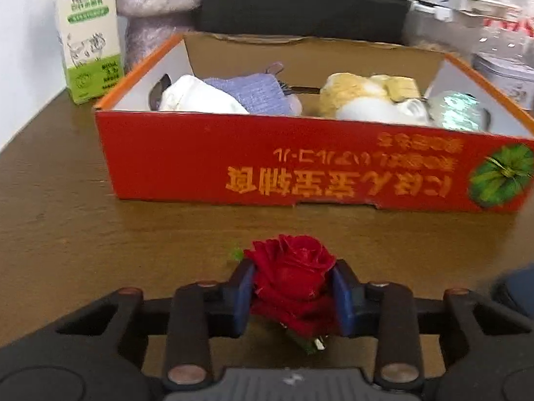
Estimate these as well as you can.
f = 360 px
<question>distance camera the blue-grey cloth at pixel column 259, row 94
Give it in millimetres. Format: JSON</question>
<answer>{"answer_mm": 285}</answer>
